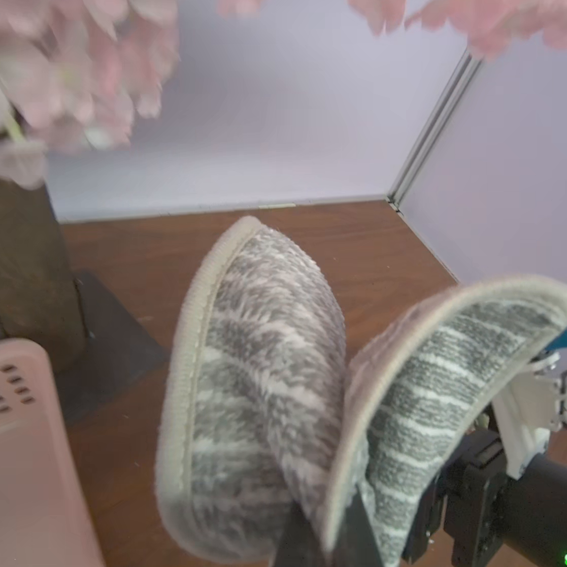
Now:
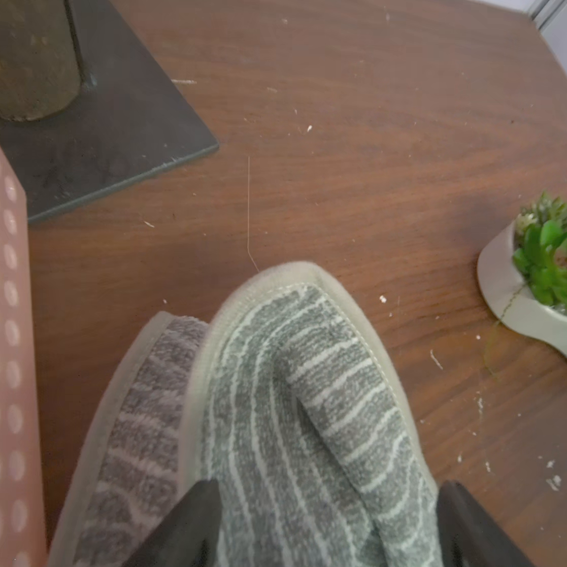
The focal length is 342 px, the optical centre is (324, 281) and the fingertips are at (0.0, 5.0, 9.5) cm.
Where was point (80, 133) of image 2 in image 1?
[85, 370]
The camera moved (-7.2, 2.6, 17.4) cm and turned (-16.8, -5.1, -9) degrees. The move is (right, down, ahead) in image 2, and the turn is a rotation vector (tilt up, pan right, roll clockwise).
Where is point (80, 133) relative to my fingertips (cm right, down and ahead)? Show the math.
In image 1: (85, 370)
Lens distortion: small, but non-square pixels can throw off triangulation
Estimated depth ≈ 20.3 cm
Right of the camera ≈ -14.5 cm
Down from the camera ≈ -8.3 cm
From the fingertips = (right, down, depth) − fingertips = (-14.5, -8.3, 20.3) − (0.0, 5.0, 9.5) = (-14.5, -13.3, 10.8) cm
Between the fingers? no
